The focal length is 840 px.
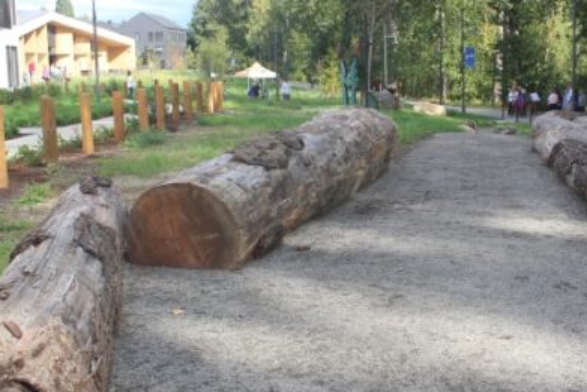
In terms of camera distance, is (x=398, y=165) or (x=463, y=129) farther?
(x=463, y=129)

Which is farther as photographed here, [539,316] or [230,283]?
[230,283]

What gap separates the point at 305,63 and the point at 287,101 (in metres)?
28.9

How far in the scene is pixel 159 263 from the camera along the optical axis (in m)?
6.37

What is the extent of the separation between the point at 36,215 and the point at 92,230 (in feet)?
10.4

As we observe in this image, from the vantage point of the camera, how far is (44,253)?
4.42 meters

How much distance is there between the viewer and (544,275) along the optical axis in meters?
6.00

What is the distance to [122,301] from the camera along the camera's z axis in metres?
5.25

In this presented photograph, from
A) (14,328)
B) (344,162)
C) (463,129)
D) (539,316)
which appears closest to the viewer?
(14,328)

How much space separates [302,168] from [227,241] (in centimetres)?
188

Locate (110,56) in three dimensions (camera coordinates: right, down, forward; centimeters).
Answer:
(-1506, -1155, 7246)

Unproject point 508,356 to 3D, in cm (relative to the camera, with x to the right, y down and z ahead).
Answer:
(111, 83, 427)

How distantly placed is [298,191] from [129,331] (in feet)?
10.2

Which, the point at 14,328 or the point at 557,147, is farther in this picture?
the point at 557,147

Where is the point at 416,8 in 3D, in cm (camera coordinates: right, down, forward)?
(638, -970, 4355)

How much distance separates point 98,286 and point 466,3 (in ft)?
138

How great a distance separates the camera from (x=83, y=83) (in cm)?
4135

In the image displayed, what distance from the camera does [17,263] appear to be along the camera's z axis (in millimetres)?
4239

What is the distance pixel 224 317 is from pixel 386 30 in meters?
35.5

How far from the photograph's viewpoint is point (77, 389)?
318 centimetres

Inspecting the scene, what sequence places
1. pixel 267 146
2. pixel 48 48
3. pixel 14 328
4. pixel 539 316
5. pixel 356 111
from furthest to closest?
1. pixel 48 48
2. pixel 356 111
3. pixel 267 146
4. pixel 539 316
5. pixel 14 328

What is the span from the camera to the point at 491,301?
534cm

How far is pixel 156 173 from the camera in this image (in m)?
10.9
